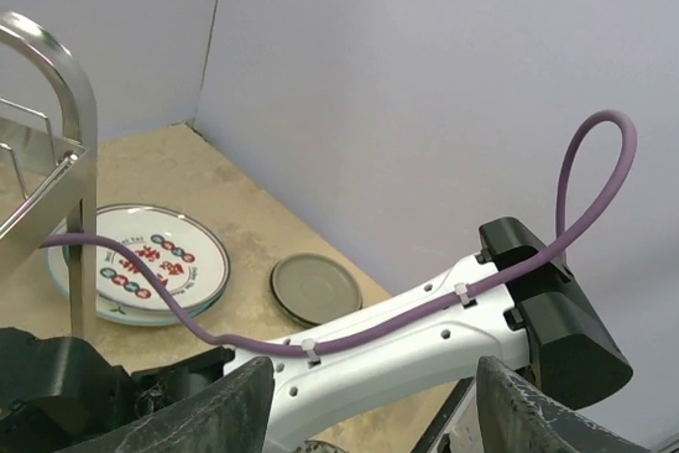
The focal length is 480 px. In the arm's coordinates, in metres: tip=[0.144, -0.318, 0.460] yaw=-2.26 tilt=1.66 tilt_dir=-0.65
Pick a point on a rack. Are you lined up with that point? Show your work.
Rack: at (64, 159)
Spot straight below the gripper: below the picture
Gap right in the picture ≈ -0.154 m
Gap up in the picture ≈ 0.141 m
Picture right, in the arm's axes = (cos(yaw), sin(yaw)) = (cos(-2.26), sin(-2.26)) = (-0.636, -0.772)
Picture up, in the arm's axes = (-sin(yaw), cos(yaw)) = (0.772, -0.636)
Move = gap right · picture right + gap up · picture up = -0.154 · (-0.636, -0.772) + 0.141 · (0.772, -0.636) = (0.207, 0.029) m
New position = tip + move = (0.144, -0.318) + (0.207, 0.029) = (0.351, -0.289) m
Length of the move = √(0.207² + 0.029²) = 0.209 m
Lined up (within 0.02 m)? 0.209 ≥ 0.02, so no
